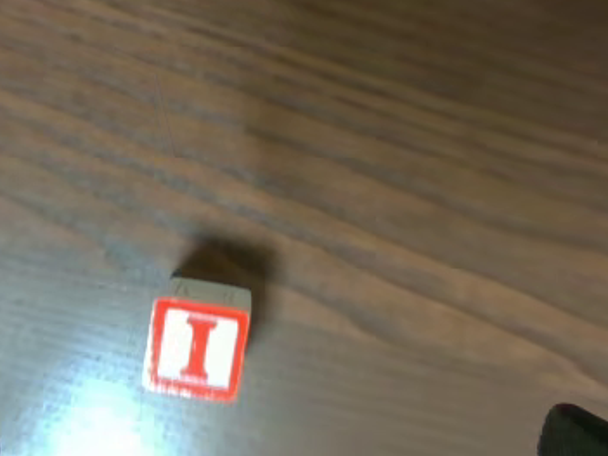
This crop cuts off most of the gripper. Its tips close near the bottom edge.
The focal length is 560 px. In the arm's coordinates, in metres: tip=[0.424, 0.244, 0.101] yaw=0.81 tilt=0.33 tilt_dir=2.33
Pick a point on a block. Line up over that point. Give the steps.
Block: at (201, 316)
Going straight down, the gripper lands at: (256, 313)
Offset right in the image ≈ -0.017 m
Offset up in the image ≈ 0.006 m
Image right, in the arm's axes = (cos(yaw), sin(yaw)) = (cos(0.81), sin(0.81)) = (0.689, 0.724)
Image up, in the arm's axes = (-sin(yaw), cos(yaw)) = (-0.724, 0.689)
Move = offset right × image right + offset up × image up = -0.017 × (0.689, 0.724) + 0.006 × (-0.724, 0.689) = (-0.016, -0.008) m
Target = tip + move = (0.424, 0.244) + (-0.016, -0.008) = (0.408, 0.236) m
Distance to move = √((-0.016)² + (-0.008)²) = 0.018 m
Already lined up (within 0.02 m)? 0.018 < 0.02, so yes
